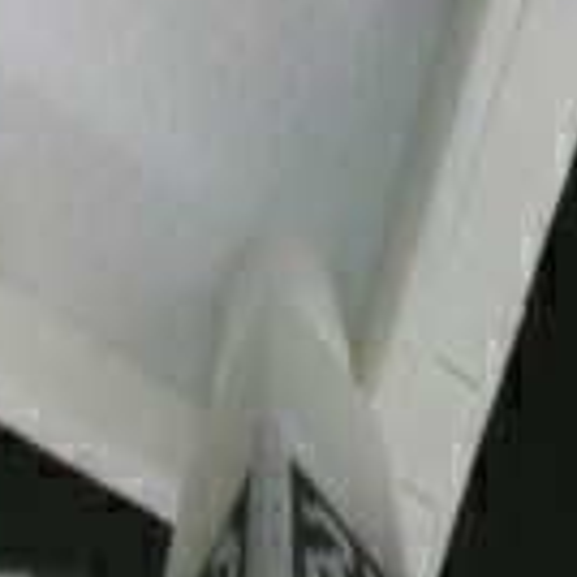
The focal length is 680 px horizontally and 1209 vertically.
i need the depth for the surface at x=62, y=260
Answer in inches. approx. 7.1 inches
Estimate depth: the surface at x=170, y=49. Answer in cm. approx. 17.0 centimeters
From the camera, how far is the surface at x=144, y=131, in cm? approx. 17.4 centimeters
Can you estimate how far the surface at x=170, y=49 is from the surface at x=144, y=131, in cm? approx. 1.3 centimeters
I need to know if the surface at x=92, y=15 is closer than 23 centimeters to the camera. yes
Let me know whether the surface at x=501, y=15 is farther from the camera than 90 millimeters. yes
